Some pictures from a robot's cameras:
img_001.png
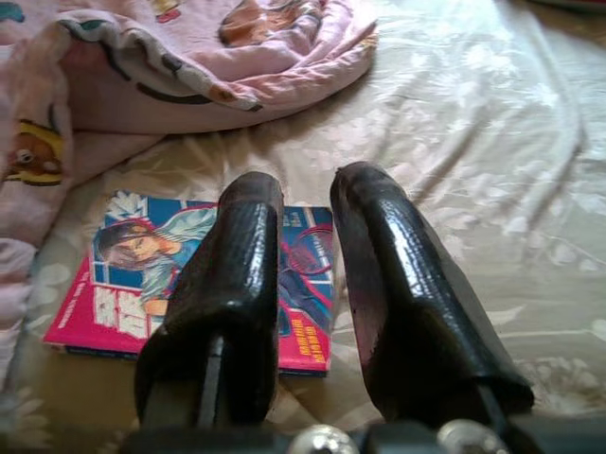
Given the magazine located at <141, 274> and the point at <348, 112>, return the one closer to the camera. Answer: the magazine located at <141, 274>
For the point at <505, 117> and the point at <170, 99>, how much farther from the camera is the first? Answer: 97 mm
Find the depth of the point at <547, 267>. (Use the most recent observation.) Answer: 344 mm
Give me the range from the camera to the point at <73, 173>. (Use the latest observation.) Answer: 364 mm
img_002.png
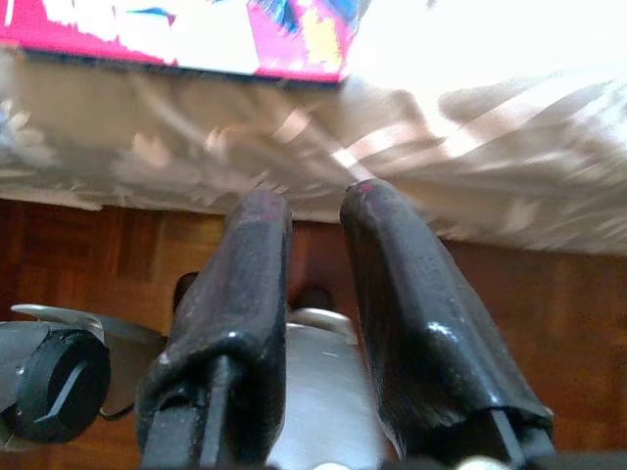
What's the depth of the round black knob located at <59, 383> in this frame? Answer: 311 mm
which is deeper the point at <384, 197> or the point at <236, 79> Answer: the point at <236, 79>
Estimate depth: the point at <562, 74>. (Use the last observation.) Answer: 250 mm
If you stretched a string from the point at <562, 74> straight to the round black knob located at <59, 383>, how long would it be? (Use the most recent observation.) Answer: 431 mm
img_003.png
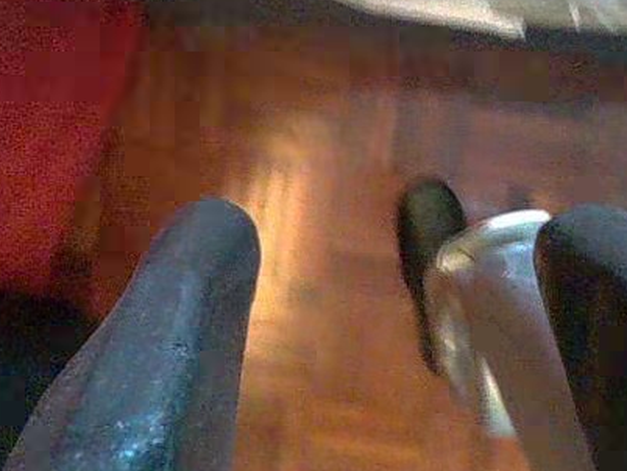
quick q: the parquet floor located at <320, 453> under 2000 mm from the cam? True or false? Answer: true
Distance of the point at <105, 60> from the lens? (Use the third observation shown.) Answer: 572 mm
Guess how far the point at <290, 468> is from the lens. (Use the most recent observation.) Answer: 681 mm
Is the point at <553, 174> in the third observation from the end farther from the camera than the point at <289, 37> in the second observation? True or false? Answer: true
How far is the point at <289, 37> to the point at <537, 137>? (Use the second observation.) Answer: 182 mm
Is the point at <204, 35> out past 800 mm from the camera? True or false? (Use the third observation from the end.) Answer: false
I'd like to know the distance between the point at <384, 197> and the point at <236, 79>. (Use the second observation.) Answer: 209 mm
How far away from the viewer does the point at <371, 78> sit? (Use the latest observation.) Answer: 625 mm
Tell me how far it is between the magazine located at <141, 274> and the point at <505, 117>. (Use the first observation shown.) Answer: 470 mm
